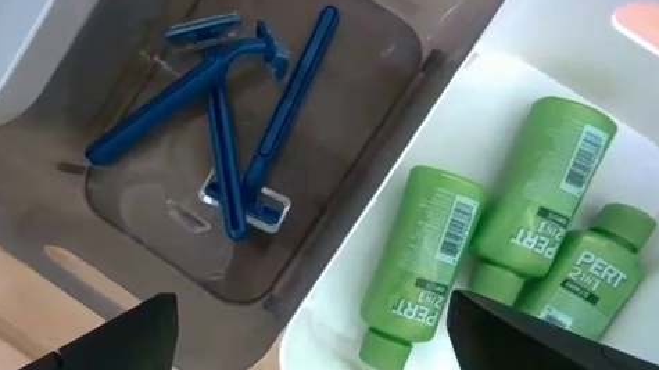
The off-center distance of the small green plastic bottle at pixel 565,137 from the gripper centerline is 4.6 inches to the right.
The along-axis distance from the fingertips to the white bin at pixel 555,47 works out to 5.1 inches.
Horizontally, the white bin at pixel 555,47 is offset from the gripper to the right.
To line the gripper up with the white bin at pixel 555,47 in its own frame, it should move 4.6 inches to the right and 2.6 inches up.
